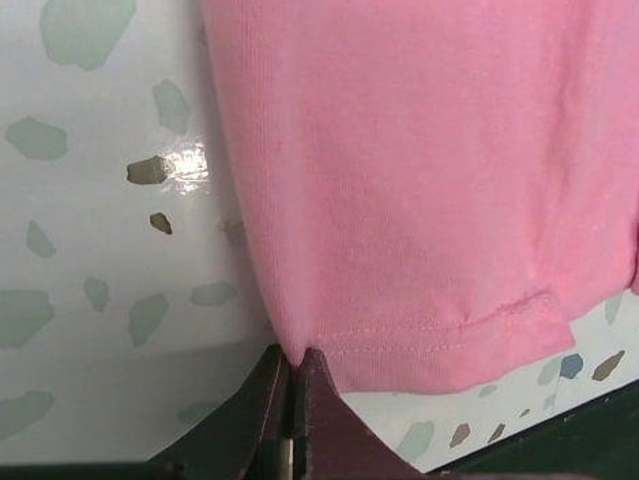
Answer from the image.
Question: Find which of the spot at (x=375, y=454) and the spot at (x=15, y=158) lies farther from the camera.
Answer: The spot at (x=15, y=158), it's more distant.

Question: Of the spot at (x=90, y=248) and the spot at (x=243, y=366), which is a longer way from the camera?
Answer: I think the spot at (x=243, y=366).

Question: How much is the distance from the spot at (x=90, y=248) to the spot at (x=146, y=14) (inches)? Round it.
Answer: About 2in.

